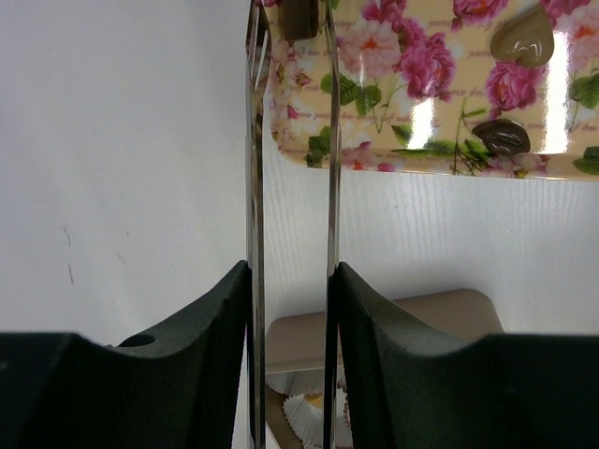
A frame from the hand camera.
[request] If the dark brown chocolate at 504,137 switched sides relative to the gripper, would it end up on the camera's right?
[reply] no
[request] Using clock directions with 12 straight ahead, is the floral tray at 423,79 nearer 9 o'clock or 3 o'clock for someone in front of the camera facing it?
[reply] 9 o'clock
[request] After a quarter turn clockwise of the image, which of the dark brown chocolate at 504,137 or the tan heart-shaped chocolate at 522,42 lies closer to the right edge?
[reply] the tan heart-shaped chocolate
